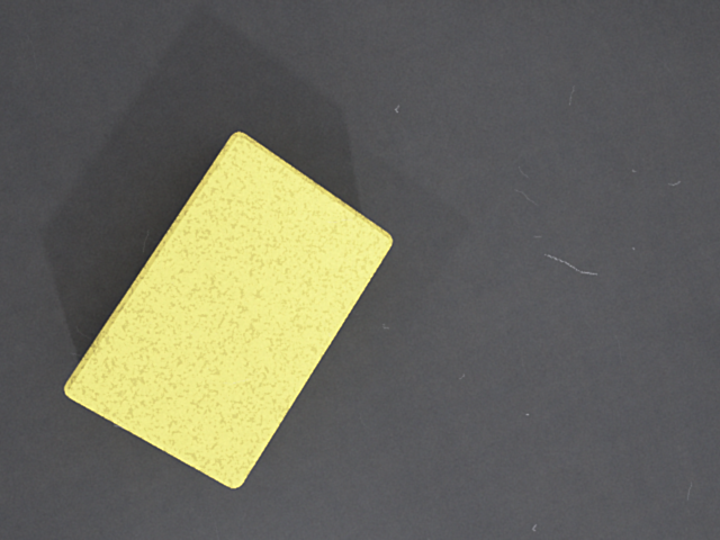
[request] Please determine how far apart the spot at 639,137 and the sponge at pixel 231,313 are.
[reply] 8.6 inches.
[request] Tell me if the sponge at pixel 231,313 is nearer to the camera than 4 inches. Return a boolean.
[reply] False
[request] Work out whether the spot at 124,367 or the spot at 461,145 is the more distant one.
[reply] The spot at 461,145.
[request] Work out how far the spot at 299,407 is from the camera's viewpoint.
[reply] 10.6 inches.
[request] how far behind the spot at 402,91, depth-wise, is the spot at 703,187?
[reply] 1.8 inches.
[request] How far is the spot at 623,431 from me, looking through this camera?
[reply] 12.3 inches.
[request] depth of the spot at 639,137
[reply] 12.2 inches.
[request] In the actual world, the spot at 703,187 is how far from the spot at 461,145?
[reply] 5.2 inches.
